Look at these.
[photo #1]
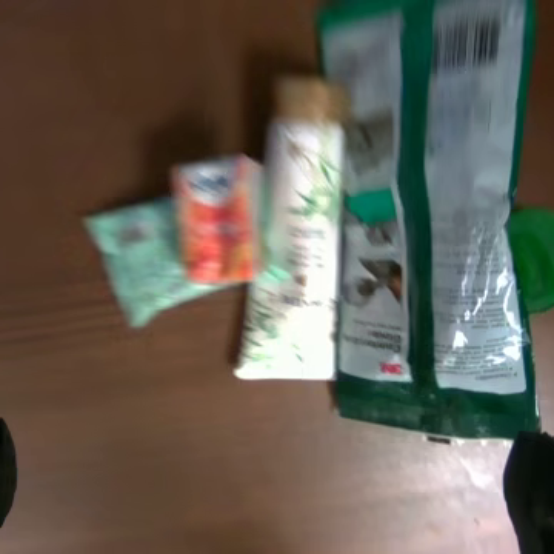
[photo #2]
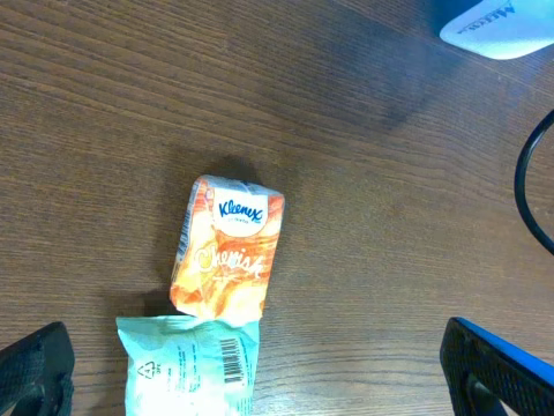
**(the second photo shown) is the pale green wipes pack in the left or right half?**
left

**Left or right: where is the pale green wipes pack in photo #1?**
left

